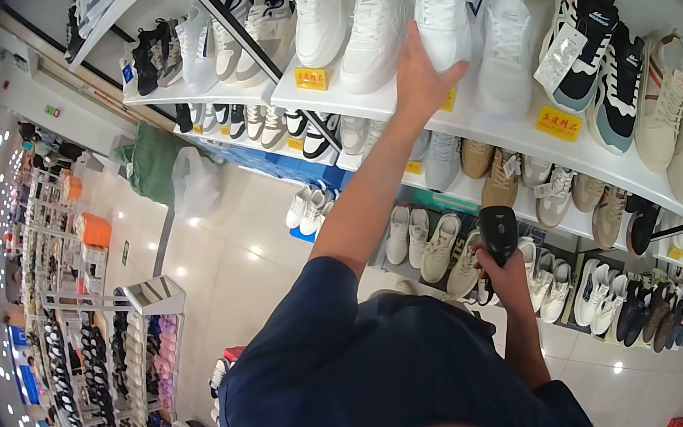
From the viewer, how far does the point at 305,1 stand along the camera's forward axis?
386 millimetres

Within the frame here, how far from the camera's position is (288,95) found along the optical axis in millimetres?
555

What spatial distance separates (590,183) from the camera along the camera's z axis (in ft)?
1.81

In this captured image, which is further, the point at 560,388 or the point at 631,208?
the point at 631,208

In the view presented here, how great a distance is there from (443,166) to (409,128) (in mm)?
414

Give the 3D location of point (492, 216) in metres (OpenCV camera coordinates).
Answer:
(0.241, 0.006, 0.407)

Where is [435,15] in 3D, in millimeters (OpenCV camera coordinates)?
(125, -292, 321)

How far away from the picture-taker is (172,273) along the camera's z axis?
221.0cm

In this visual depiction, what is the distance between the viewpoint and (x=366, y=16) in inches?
15.98

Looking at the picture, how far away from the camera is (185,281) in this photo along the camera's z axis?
2114 mm

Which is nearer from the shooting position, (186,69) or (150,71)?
(186,69)

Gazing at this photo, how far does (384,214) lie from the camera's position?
0.39 meters

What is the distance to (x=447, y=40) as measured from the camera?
1.109 ft

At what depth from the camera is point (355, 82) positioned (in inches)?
17.69

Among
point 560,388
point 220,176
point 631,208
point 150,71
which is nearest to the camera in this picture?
point 560,388

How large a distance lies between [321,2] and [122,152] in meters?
2.05

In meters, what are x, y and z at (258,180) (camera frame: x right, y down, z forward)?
(-0.605, -0.232, 1.974)

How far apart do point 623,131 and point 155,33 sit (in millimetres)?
1302

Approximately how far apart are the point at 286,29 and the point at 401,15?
0.918 ft

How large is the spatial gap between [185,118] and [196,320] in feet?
5.06

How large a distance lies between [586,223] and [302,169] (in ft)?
4.11

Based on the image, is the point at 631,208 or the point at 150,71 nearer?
the point at 631,208

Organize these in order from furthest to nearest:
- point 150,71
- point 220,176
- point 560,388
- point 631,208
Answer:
point 220,176, point 150,71, point 631,208, point 560,388
